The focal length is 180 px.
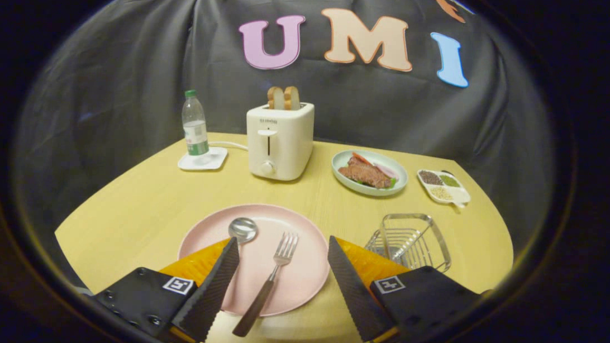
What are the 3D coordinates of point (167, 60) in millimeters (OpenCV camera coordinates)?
(-679, -659, 547)

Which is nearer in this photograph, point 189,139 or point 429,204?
point 429,204

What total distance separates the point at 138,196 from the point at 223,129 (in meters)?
0.595

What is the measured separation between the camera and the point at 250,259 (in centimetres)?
22.9

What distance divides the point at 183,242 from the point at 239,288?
0.108 metres

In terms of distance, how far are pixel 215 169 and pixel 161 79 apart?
728 mm

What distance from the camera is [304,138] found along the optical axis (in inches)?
16.28

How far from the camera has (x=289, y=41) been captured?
540 mm

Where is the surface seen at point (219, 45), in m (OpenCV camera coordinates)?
(-0.369, -0.664, 0.567)

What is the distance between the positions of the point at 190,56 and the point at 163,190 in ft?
2.601

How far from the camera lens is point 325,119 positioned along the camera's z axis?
706 mm

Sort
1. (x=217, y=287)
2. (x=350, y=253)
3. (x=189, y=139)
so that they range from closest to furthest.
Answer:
(x=217, y=287)
(x=350, y=253)
(x=189, y=139)

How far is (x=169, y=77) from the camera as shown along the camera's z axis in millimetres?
614

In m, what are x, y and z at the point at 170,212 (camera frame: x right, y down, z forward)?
(-0.271, 0.098, 0.291)

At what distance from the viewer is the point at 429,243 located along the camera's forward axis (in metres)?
0.258

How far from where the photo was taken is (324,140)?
756mm

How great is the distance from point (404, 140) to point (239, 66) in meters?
0.784

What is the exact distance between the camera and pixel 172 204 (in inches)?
12.30

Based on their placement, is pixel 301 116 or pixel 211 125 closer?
pixel 301 116

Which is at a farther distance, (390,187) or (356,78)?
(356,78)

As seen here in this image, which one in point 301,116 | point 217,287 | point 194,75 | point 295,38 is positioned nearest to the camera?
point 217,287

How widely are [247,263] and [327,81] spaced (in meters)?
0.695

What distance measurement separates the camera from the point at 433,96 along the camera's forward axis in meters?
0.536
